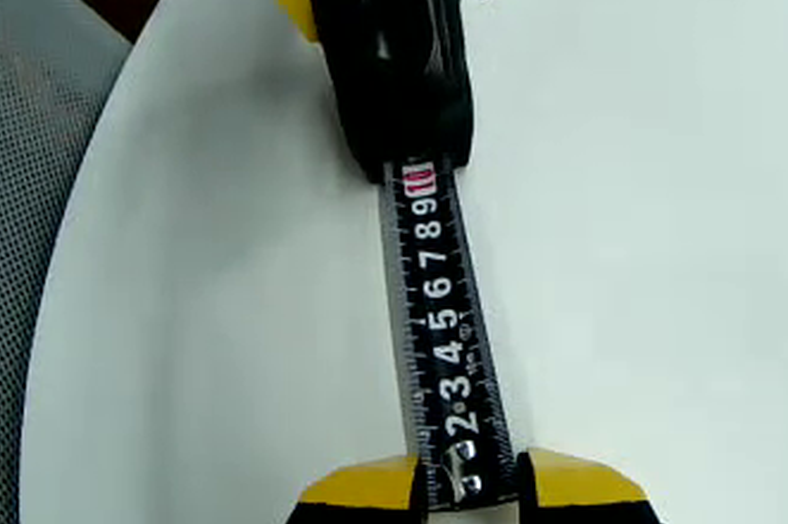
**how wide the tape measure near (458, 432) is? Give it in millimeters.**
Probably around 25 mm.

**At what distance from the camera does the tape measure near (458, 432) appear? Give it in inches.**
Depth: 4.8 in.

